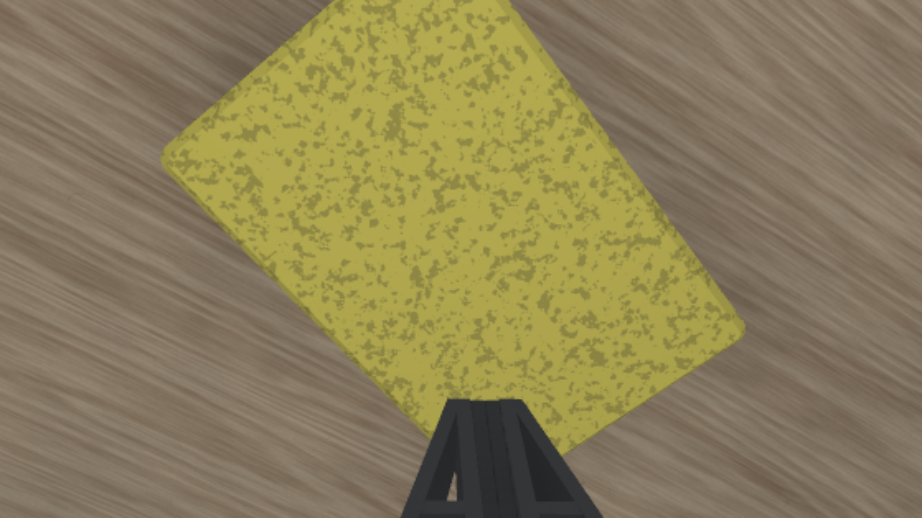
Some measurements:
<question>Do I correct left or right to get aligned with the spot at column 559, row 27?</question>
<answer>Right</answer>
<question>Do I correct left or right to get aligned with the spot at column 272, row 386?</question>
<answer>Left</answer>
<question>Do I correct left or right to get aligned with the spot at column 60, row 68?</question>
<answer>Left</answer>
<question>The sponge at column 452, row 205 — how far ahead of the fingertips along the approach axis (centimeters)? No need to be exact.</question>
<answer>Around 4 centimeters</answer>
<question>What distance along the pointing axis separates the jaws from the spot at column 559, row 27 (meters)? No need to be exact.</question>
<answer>Around 0.07 meters</answer>
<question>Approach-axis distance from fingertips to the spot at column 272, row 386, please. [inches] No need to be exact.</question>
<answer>Around 3 inches</answer>
